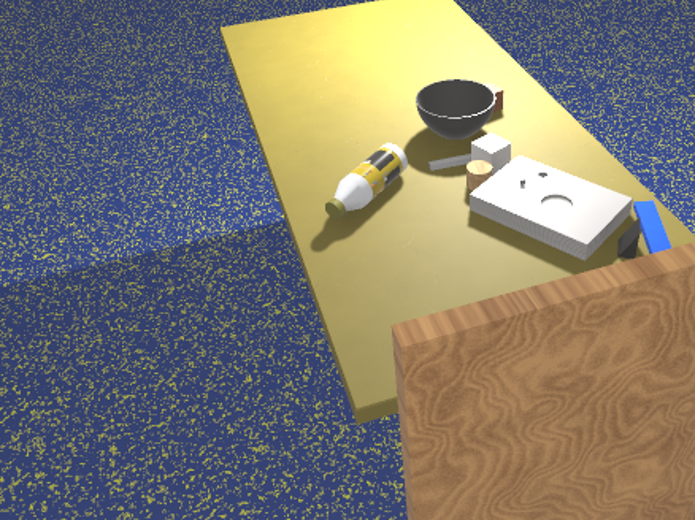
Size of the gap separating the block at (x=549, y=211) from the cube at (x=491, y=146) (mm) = 17
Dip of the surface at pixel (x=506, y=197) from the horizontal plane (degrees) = 0
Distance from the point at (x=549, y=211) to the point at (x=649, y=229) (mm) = 148
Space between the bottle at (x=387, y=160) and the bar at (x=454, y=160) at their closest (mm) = 42
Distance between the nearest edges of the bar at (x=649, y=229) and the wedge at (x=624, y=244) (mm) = 14
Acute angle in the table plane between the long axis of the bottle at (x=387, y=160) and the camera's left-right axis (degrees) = 54
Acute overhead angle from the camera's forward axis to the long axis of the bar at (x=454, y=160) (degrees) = 82
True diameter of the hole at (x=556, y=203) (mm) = 48
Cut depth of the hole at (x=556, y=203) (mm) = 4
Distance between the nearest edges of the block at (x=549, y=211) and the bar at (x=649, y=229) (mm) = 8
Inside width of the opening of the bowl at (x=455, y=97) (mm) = 136
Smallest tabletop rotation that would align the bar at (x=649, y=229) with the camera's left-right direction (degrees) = 85
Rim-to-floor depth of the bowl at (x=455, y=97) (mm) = 63
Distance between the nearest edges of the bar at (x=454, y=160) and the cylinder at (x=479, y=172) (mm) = 44
